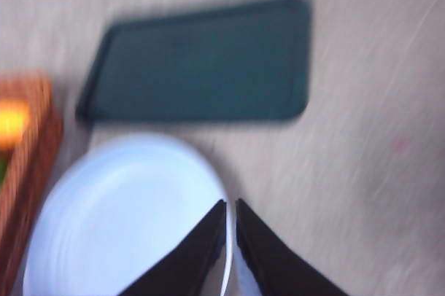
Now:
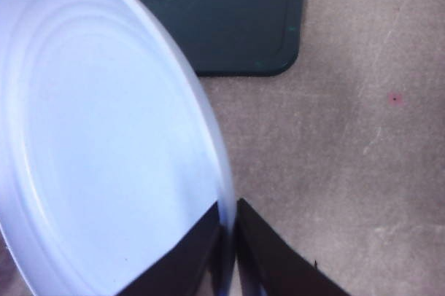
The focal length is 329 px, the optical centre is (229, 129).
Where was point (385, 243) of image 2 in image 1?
[399, 284]
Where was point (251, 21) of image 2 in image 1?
[263, 77]
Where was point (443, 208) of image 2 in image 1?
out of view
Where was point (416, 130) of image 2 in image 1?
[421, 173]
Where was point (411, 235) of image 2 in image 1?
[423, 275]
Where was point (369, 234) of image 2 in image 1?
[383, 275]
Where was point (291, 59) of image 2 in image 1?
[301, 109]
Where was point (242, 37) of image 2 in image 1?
[255, 91]
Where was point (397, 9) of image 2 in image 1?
[396, 65]
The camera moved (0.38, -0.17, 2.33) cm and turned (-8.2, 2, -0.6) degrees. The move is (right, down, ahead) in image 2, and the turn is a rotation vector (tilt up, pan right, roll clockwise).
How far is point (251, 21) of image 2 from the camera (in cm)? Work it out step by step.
In image 1: (263, 77)
Lens distortion: small
Without the rotation = (263, 77) rotated by (8.2, -2, 0.6) degrees = (253, 28)
Shift in y = 28 - 21 = 7 px, too small to triangulate
Estimated depth ~ 29.4 cm
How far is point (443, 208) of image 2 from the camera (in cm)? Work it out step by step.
In image 1: out of view, so can't triangulate
Estimated depth ~ 21.5 cm
